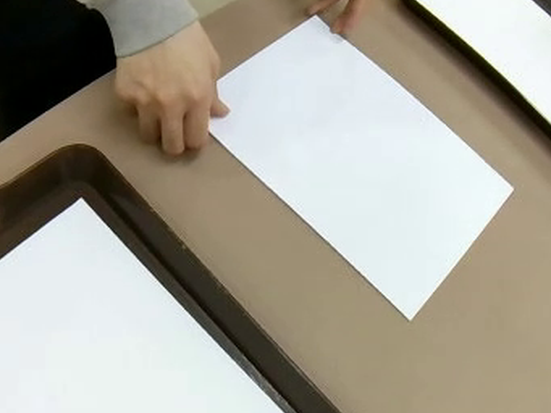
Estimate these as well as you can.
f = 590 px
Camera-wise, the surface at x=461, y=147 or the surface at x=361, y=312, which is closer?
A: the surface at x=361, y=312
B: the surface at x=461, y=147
A
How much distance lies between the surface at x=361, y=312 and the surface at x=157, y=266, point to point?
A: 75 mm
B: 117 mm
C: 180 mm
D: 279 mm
C
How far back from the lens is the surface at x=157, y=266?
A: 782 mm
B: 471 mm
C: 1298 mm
B
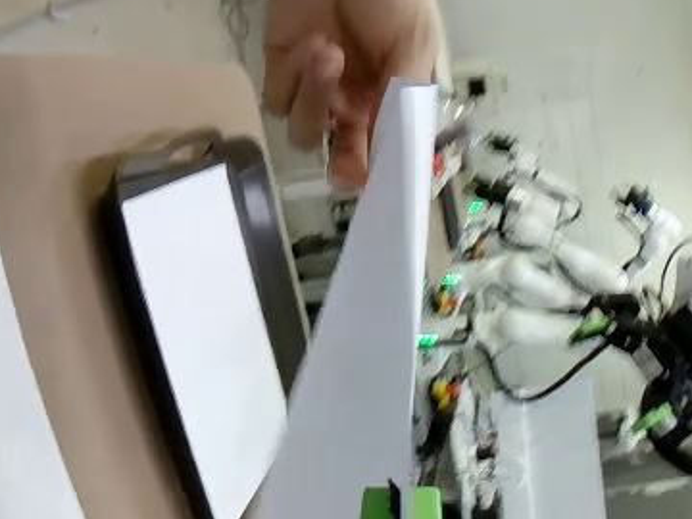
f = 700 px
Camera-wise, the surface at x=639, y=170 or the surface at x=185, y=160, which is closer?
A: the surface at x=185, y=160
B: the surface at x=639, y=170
A
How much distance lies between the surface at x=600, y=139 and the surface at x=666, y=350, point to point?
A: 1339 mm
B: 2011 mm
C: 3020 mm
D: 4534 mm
D
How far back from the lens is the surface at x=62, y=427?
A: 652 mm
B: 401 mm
B
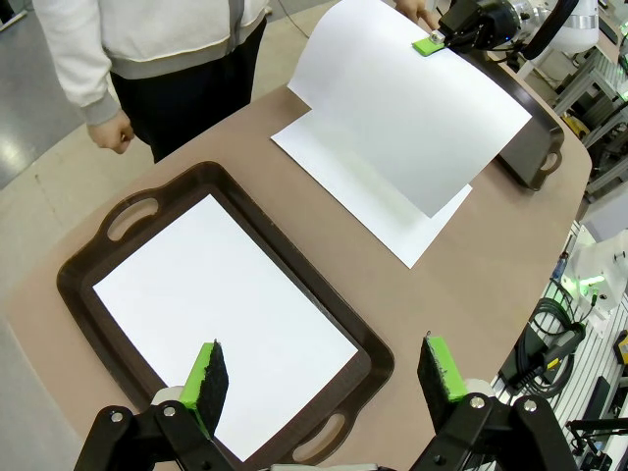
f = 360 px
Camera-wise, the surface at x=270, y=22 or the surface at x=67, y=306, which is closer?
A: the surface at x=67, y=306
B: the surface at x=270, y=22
A
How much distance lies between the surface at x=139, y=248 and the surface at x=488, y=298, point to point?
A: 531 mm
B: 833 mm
A
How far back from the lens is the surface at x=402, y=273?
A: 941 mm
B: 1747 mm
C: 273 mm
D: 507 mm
D
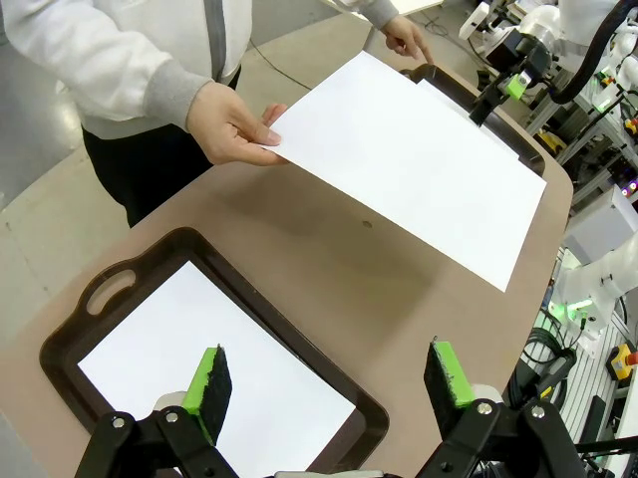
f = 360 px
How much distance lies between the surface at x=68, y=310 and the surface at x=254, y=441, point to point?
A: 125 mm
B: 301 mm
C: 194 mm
B
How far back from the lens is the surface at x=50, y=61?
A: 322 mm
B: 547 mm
A
